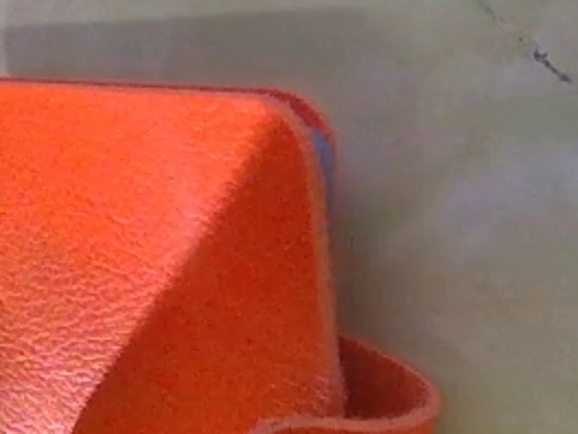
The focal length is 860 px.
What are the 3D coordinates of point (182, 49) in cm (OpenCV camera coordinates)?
(-1.5, -2.3, 11.6)

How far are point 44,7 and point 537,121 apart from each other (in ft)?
0.254

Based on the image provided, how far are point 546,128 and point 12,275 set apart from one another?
3.16 inches

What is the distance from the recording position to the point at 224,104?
98 millimetres

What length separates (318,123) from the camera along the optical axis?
10.4 cm

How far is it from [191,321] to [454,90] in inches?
1.67

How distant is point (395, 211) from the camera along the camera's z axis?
0.339 feet

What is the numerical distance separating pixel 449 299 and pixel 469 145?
1.8 centimetres

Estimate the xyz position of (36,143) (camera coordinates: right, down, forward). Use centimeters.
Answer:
(-3.6, -1.0, 11.9)

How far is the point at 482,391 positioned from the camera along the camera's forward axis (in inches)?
4.01

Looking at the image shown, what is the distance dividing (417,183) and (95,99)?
0.043 metres

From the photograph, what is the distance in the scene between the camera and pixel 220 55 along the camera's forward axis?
0.369ft

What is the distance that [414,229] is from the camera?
102mm

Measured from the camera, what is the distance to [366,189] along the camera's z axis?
0.105 metres

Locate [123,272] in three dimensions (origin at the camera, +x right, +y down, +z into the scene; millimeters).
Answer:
(-22, 7, 113)

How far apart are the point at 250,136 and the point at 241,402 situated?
0.033 m

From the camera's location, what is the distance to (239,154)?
0.098m

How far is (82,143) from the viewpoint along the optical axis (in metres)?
0.113

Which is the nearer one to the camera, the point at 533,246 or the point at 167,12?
the point at 533,246
